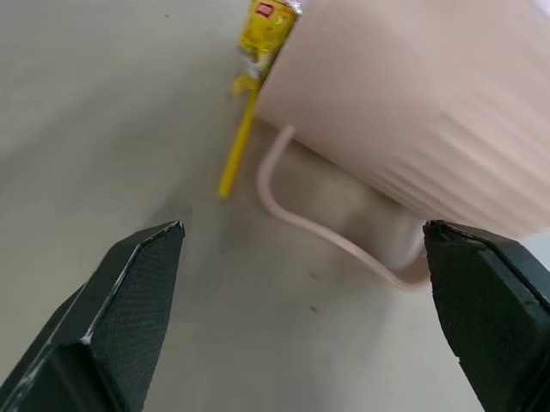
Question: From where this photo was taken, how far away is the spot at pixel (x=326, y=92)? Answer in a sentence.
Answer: Along the camera's viewing axis, the spot at pixel (x=326, y=92) is 98 millimeters out.

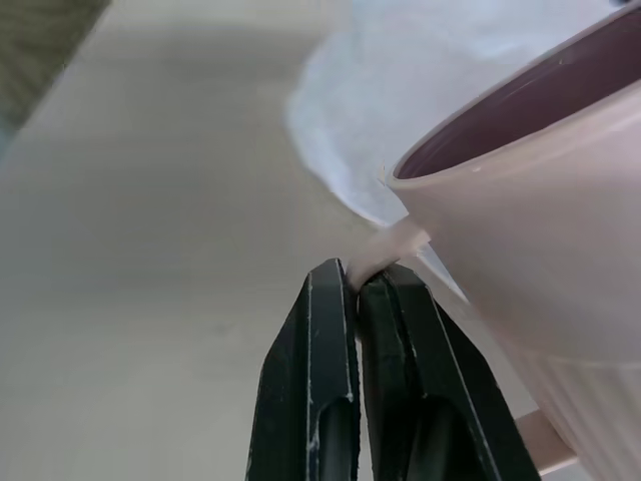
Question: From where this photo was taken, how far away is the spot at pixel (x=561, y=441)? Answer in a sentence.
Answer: Along the camera's viewing axis, the spot at pixel (x=561, y=441) is 98 millimeters out.

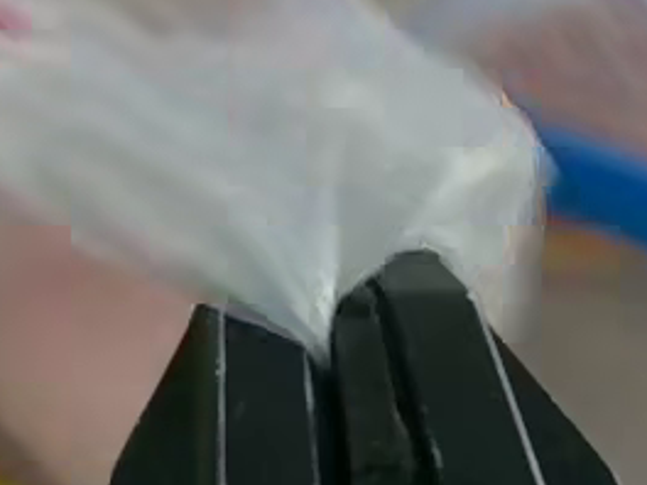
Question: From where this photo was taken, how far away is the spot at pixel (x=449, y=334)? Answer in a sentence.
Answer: Along the camera's viewing axis, the spot at pixel (x=449, y=334) is 74 millimeters out.

